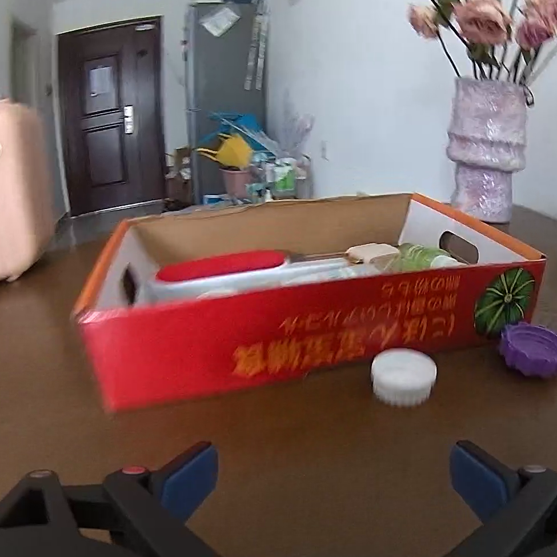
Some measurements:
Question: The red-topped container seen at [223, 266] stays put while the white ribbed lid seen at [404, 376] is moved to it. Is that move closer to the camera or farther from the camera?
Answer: Farther.

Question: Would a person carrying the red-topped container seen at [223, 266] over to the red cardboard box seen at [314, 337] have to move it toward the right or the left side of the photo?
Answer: Right.

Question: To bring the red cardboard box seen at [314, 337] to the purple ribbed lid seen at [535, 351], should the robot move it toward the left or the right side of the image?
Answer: Right.

